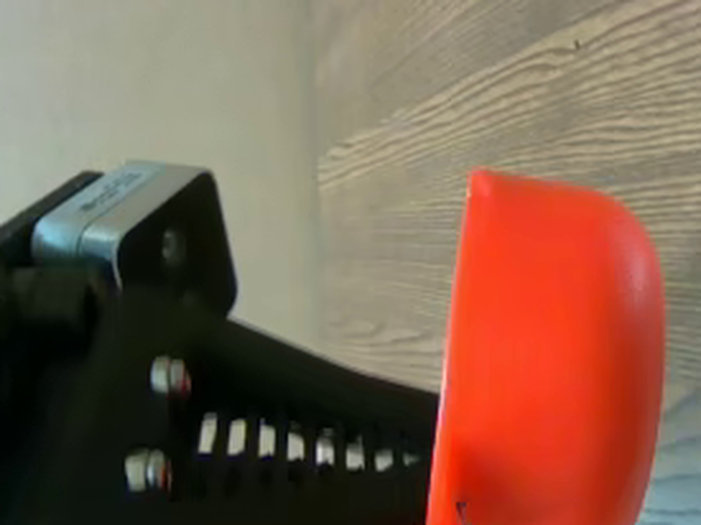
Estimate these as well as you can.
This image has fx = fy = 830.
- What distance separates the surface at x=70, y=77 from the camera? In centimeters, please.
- Estimated at 81.0 centimeters.
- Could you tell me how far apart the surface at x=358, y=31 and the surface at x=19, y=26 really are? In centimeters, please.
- About 31.4 centimeters, straight-line.
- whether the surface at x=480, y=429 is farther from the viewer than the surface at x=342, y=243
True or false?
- False
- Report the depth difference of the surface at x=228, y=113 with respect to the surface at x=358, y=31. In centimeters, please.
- 13.2 centimeters behind.
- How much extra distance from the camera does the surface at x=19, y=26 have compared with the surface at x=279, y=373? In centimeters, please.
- The gap is 65.2 centimeters.
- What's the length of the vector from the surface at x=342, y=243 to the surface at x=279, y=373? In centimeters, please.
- Estimated: 65.1 centimeters.
